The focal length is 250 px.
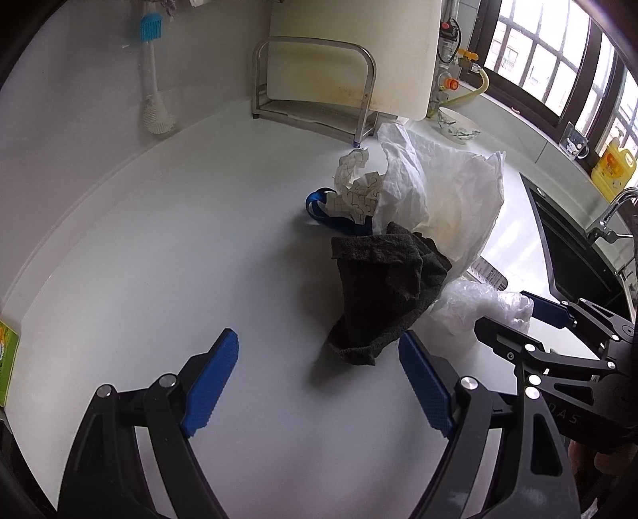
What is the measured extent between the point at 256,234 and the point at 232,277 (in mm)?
52

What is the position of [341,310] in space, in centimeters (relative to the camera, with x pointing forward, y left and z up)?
(19.7, -1.8, -3.4)

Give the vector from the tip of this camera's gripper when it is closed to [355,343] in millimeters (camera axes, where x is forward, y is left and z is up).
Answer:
(29, -24, -16)

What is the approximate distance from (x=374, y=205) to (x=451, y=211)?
0.080 metres

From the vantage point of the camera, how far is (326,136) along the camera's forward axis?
369 millimetres

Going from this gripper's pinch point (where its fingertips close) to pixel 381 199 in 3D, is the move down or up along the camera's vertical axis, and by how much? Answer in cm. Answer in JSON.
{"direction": "up", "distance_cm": 8.5}

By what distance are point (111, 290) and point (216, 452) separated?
0.586 feet

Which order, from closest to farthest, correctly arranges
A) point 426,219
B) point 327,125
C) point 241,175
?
point 426,219 → point 241,175 → point 327,125

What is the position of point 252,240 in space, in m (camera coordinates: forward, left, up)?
(0.227, 0.064, 0.026)

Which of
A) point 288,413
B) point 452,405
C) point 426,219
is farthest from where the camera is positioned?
point 426,219

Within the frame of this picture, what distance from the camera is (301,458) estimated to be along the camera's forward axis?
129 mm

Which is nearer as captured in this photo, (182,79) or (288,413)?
(288,413)

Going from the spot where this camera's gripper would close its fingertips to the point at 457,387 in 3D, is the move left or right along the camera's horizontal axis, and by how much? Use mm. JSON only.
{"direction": "right", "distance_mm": 49}

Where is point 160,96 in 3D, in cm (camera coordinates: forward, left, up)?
(20.9, 20.9, 22.4)

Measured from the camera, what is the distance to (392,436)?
0.142 m

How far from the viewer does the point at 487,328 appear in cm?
13.1

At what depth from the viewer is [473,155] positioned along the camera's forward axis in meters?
0.173

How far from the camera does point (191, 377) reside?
7.3 centimetres

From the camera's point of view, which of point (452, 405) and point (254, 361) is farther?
point (254, 361)

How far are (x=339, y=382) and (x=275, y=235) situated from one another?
14.6 centimetres

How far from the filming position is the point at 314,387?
159 mm

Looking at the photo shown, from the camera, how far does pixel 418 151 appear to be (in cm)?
19.9

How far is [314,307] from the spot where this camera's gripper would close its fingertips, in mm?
66

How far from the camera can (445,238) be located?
20.7 centimetres

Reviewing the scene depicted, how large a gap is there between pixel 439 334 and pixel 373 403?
0.085 m

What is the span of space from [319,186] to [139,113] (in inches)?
10.58

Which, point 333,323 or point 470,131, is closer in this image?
point 333,323
